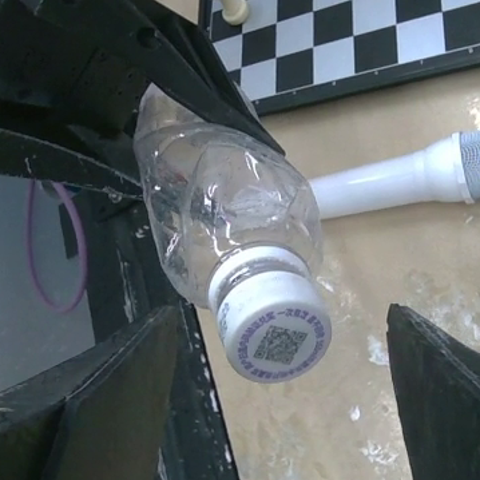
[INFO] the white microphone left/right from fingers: 11.7 centimetres to the right.
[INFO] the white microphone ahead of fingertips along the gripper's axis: 17.7 centimetres.
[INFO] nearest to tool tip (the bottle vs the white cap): The white cap.
